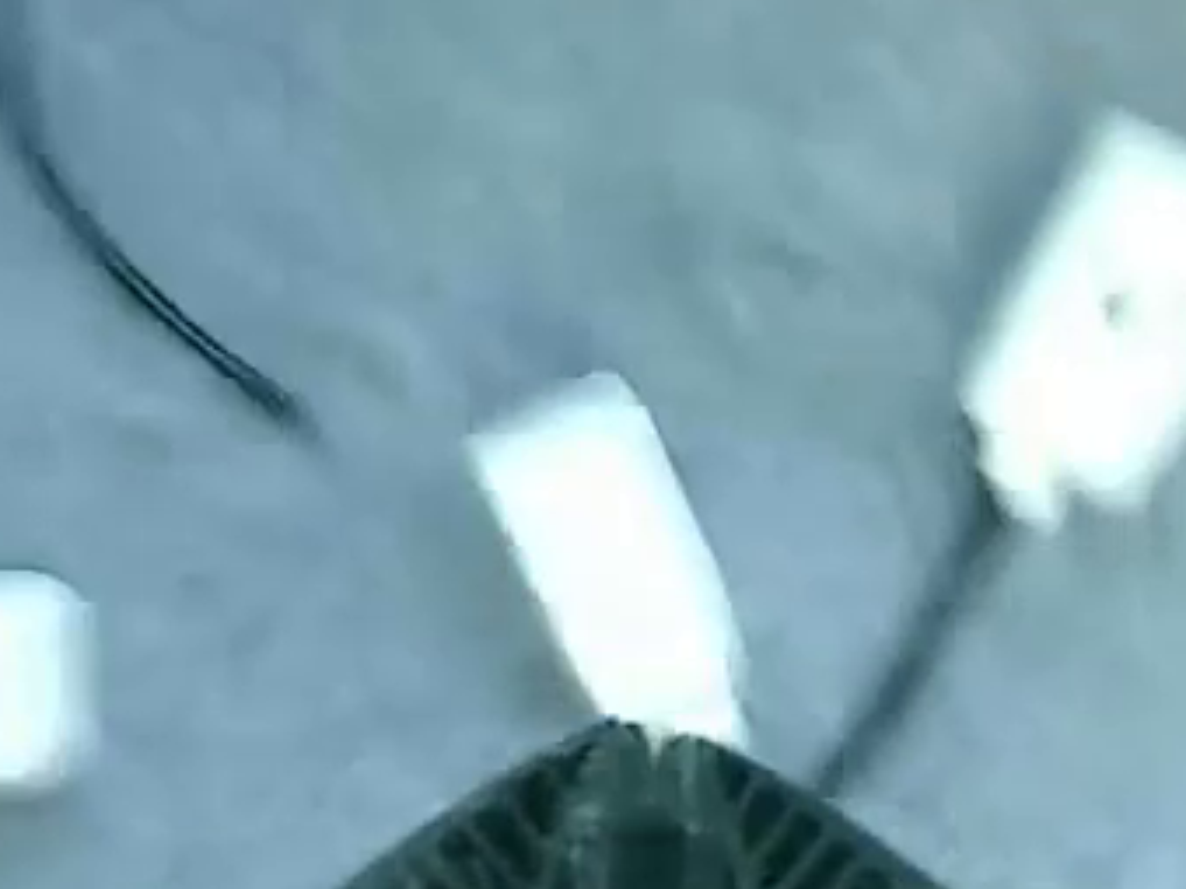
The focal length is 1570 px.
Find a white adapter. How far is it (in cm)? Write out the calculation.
Position in the image: (610, 544)
Endpoints: (544, 616), (706, 542)
Apparent size = √((706 − 544)² + (616 − 542)²) = 178 px
Actual size ≈ 2.8 cm
Depth = focal length × actual size ÷ apparent size = 1570 × 2.8 ÷ 178 = 24.7 cm
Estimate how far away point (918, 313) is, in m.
0.249
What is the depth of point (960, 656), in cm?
25.3
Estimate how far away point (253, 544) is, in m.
0.256
